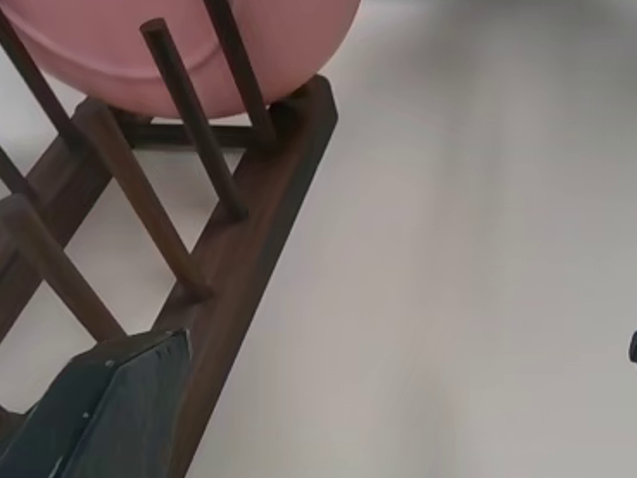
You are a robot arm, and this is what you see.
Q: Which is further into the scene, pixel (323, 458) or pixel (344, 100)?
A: pixel (344, 100)
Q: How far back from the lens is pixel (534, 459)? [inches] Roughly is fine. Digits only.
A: 7
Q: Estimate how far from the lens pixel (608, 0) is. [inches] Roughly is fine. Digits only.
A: 11
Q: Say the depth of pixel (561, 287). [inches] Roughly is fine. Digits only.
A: 8
